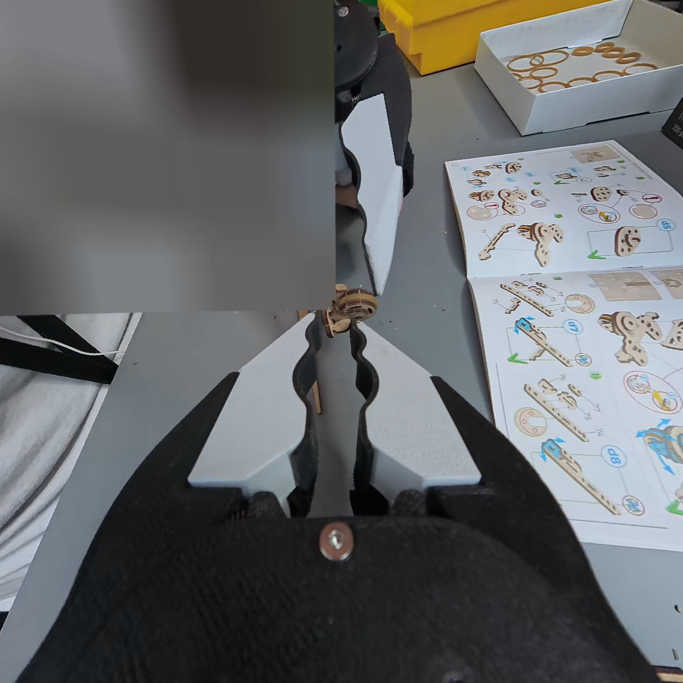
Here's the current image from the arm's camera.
[request] Does pixel (88,441) lie beyond 10 cm of the camera? Reply YES or NO.
[reply] YES
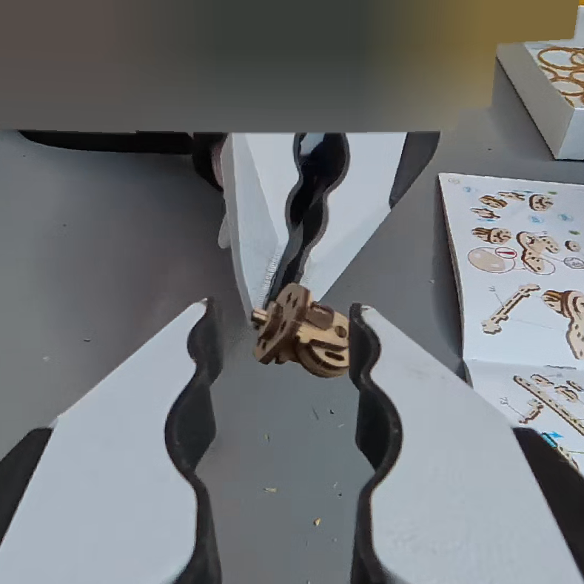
[request] Does pixel (496,300) lie beyond 20 cm of the camera? Reply YES or NO.
[reply] YES
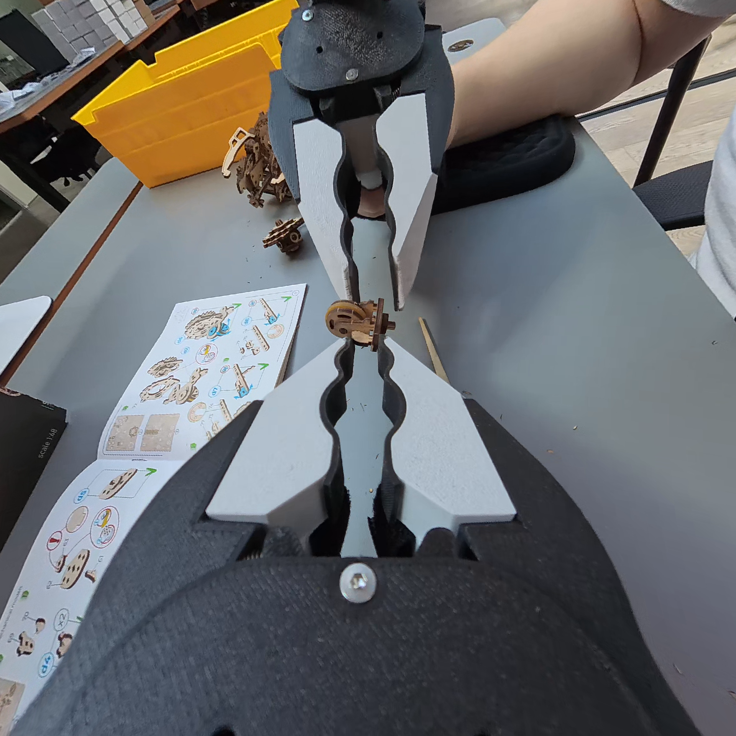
[request] Does pixel (423,432) lie beyond 3.8 cm of the camera? Reply YES or NO.
[reply] YES
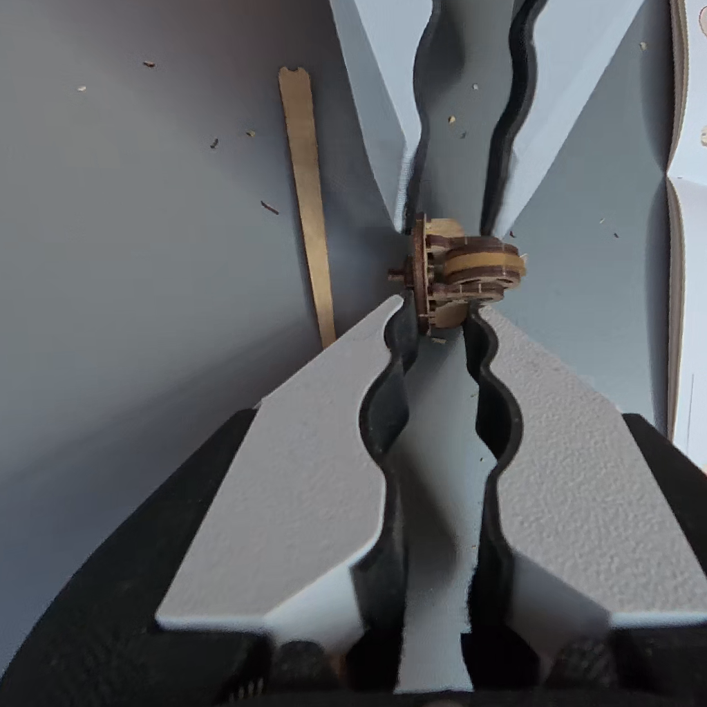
[request] Does pixel (175,257) lie beyond 9 cm of the camera? Reply YES or NO.
[reply] YES
